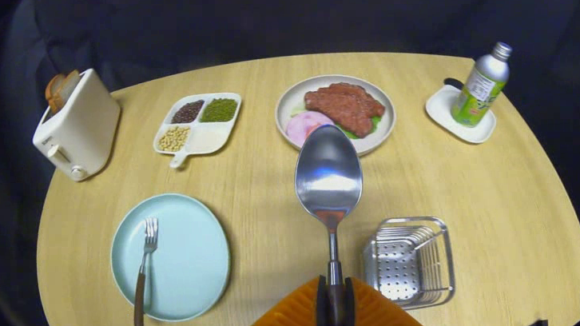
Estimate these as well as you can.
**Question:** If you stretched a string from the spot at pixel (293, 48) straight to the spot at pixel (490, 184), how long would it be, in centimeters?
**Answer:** 60.5 centimeters.

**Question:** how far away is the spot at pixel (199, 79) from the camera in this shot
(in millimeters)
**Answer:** 620 millimeters.

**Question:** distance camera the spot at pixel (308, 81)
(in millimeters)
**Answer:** 496 millimeters.

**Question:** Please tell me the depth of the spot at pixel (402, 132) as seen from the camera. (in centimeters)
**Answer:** 42.3 centimeters.

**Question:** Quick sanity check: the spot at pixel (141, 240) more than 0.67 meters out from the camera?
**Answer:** Nope.

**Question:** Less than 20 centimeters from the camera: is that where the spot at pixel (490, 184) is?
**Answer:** Nope.

